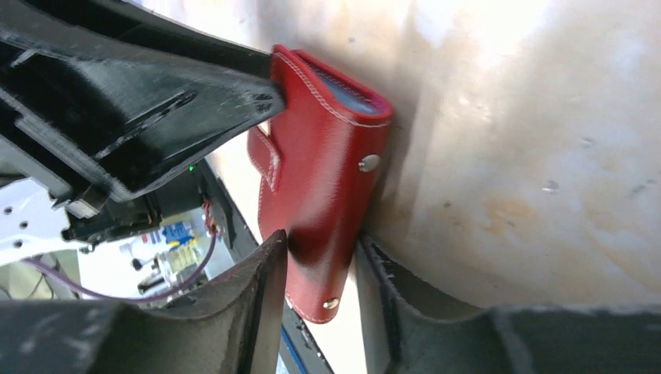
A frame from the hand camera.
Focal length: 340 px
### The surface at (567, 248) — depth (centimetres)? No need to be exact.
~7 centimetres

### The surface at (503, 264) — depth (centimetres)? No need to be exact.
~9 centimetres

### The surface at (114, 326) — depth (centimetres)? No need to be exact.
~3 centimetres

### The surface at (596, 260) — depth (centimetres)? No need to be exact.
~7 centimetres

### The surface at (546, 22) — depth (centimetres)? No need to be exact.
~6 centimetres

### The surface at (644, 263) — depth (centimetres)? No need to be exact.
~6 centimetres

